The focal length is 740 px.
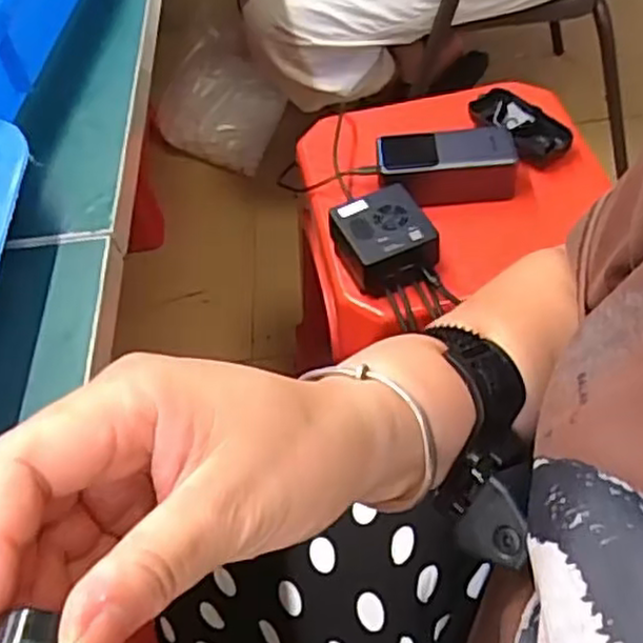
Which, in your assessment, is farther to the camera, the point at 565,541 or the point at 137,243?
the point at 137,243

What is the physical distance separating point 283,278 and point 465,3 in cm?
54.2

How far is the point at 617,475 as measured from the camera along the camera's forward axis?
8.10 inches

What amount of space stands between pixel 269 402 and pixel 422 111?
65.1 cm

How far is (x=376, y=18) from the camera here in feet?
3.28

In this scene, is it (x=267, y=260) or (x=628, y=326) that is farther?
(x=267, y=260)

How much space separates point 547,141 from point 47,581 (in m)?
0.65

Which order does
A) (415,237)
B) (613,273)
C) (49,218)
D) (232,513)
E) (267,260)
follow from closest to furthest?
(232,513) < (613,273) < (49,218) < (415,237) < (267,260)

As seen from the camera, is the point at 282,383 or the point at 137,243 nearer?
the point at 282,383

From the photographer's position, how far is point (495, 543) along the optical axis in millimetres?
280

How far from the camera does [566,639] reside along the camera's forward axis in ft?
0.66

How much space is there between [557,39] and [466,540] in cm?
149.5

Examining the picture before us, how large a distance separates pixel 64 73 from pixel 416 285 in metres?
0.34

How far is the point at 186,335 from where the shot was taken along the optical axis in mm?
1271

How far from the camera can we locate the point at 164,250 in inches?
52.90

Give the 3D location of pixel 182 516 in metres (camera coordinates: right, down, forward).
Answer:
(-0.037, 0.053, 0.204)

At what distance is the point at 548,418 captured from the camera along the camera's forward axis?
9.80 inches

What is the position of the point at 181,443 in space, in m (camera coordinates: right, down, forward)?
(-0.039, 0.035, 0.214)

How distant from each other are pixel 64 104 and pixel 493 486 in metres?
0.32

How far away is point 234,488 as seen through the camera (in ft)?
0.69

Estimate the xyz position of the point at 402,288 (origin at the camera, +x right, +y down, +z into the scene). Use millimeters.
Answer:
(73, -29, 651)

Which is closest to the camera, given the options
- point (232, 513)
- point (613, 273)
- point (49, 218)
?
point (232, 513)

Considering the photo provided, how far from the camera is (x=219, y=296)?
130.4 centimetres
